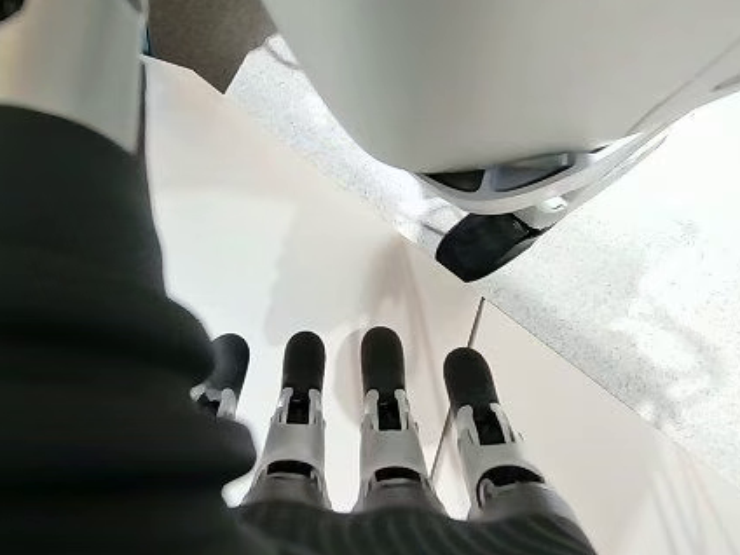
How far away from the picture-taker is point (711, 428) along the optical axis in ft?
1.972

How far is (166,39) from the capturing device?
601mm

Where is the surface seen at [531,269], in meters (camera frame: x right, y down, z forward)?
(0.175, -0.010, 0.619)

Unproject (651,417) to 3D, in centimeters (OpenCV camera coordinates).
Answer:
(28.7, 14.3, 61.4)

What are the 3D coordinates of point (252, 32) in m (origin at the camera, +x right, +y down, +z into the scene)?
(-0.135, -0.281, 0.605)

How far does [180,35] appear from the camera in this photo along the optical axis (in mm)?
601

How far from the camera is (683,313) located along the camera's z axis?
595 millimetres

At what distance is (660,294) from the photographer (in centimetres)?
59.7

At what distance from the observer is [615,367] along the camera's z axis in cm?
61.0

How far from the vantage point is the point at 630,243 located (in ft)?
1.961

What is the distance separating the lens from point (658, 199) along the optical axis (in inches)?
23.09

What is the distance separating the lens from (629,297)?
0.603m
